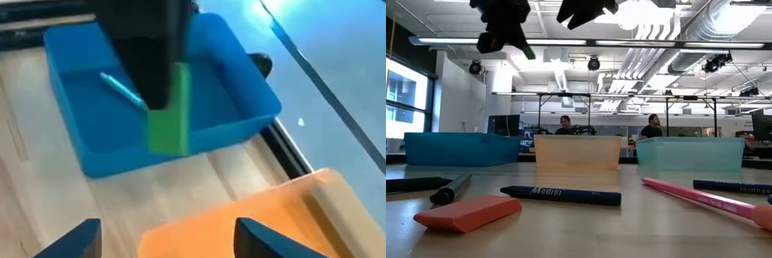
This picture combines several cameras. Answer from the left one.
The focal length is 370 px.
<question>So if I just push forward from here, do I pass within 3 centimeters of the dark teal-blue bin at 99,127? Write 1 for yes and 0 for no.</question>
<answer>0</answer>
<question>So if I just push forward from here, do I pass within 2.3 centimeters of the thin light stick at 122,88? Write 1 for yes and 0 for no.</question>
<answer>0</answer>
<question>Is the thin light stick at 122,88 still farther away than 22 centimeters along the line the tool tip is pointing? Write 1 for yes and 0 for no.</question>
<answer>1</answer>
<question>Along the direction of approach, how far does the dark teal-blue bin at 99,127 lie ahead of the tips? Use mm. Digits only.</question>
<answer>355</answer>
